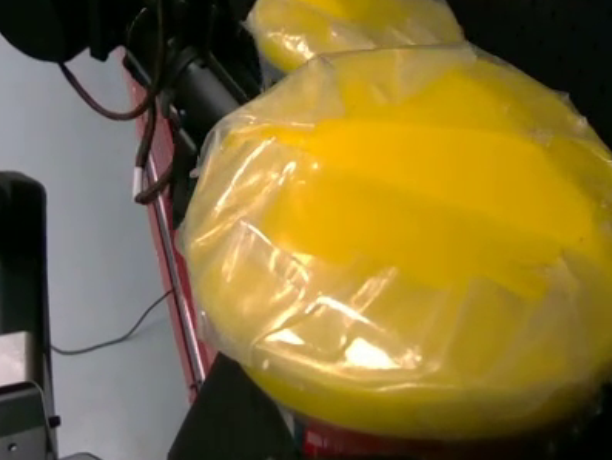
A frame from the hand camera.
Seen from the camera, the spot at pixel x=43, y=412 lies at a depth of 42.3 centimetres.
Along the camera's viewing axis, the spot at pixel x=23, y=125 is 171.1 centimetres out.
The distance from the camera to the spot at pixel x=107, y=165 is 158.9 centimetres.
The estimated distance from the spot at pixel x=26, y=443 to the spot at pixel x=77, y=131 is 146.1 centimetres.
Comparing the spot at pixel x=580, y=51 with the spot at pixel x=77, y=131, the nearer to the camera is the spot at pixel x=580, y=51.
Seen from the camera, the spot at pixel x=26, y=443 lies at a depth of 41.3 centimetres.
